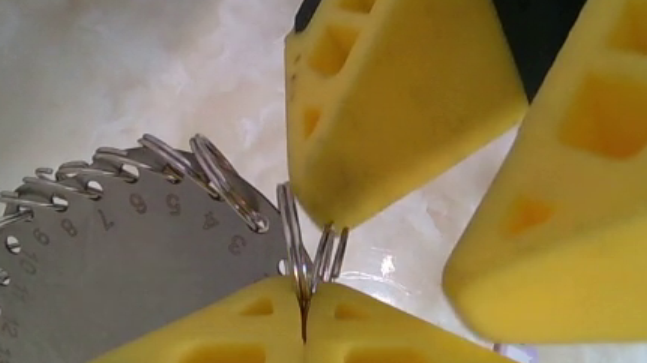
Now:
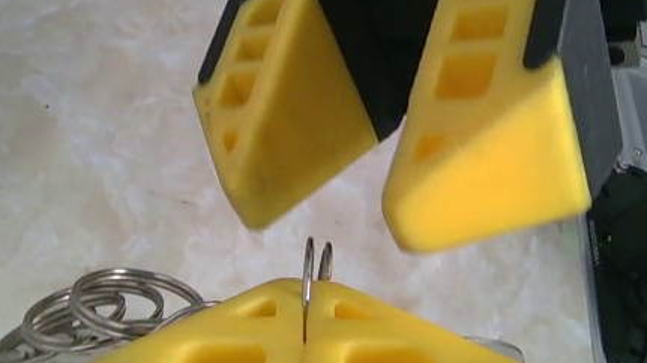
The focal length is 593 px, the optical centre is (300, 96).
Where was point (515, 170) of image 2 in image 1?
moved
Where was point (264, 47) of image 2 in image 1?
moved
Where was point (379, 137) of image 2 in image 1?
moved
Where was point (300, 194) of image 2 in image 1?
moved
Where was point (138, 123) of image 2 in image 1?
out of view
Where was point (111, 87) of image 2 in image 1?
out of view
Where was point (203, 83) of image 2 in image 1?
moved
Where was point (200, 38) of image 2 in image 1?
out of view
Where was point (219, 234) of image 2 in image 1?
[274, 4]
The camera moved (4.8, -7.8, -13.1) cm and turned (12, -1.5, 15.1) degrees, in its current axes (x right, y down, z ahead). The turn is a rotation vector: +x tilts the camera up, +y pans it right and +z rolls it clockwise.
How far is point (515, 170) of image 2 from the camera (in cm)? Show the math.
Match in image 1: it moved, so can't triangulate
Depth by eye ≈ 10.0 cm
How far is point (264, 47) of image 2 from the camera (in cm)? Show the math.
Match in image 1: it moved, so can't triangulate
Depth by eye ≈ 14.7 cm
